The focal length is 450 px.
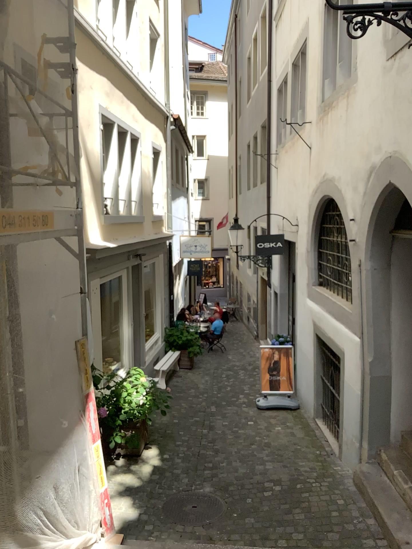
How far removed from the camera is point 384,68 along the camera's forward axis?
4.24m

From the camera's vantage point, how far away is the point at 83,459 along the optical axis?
147 inches

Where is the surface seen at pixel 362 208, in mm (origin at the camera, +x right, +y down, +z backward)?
(1633, -680, -4766)

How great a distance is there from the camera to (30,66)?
2.80m

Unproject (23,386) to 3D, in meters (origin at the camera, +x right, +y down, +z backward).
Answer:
(-1.06, 0.65, -2.62)

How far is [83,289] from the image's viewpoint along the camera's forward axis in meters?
4.00

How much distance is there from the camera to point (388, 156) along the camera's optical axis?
4293 mm

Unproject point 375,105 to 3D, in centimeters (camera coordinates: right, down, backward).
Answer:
(166, -165, -447)

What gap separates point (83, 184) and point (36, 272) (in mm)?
1273

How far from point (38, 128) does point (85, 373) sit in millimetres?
2143

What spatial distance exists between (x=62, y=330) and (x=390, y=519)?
136 inches

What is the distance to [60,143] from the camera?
322 cm

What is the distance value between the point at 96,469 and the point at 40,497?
1327 millimetres

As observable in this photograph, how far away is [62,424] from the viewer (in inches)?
133

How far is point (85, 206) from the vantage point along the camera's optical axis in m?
3.93

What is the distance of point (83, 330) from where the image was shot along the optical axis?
13.2 feet
